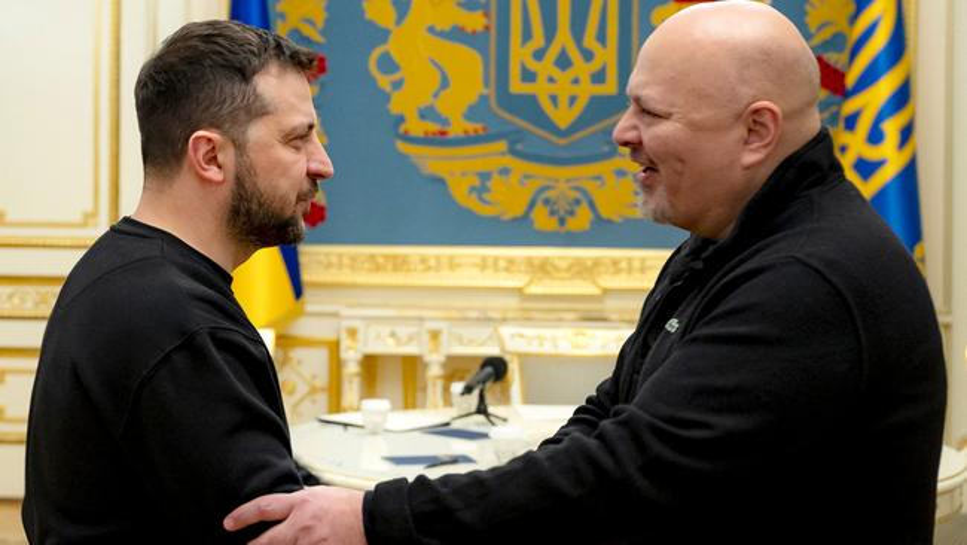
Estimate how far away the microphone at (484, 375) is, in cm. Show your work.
Opposite edges: (462, 389), (508, 370)
Real size parallel to the image plane ≈ 14.6 cm
Size in pixels = √((508 − 462)² + (389 − 370)²) = 50 px
Focal length ≈ 1140 px
Depth = focal length × real size / size in pixels = 1140 × 14.6 / 50 = 332.9 cm
